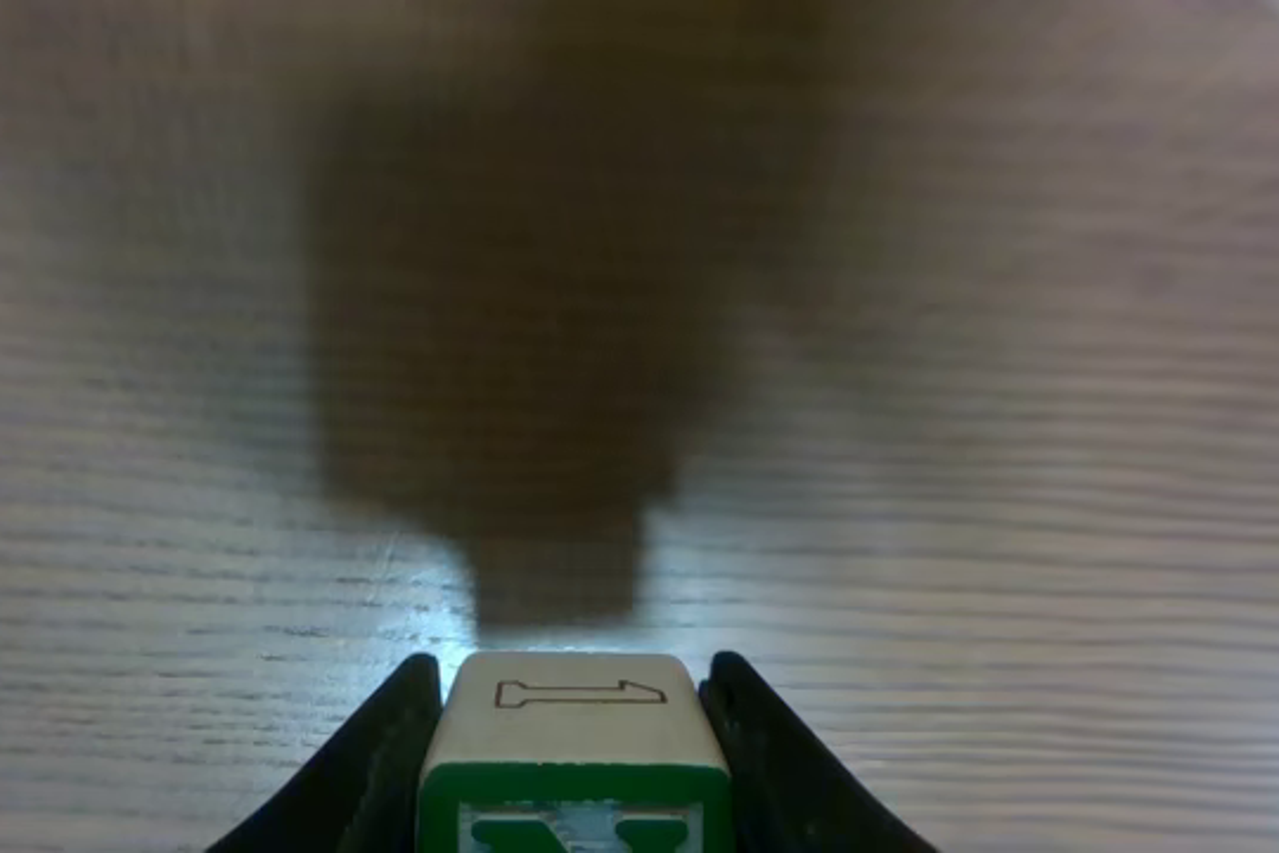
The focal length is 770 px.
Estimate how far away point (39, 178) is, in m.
0.10
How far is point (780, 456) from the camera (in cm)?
11.7
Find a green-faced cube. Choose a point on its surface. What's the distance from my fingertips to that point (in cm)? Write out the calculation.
Where the fingertips would meet: at (554, 699), depth ≈ 9.5 cm
Green-faced cube: at (574, 761), depth ≈ 7.2 cm
Ahead = object depth - fingertip depth = 7.2 - 9.5 = -2.3 cm
Right of the fingertips ≈ 0.2 cm
Down from the fingertips ≈ -0.2 cm
Straight-line distance = √(ahead² + right² + down²) = √((-2.3)² + 0.2² + (-0.2)²) = 2.3 cm
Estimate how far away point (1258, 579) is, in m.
0.13
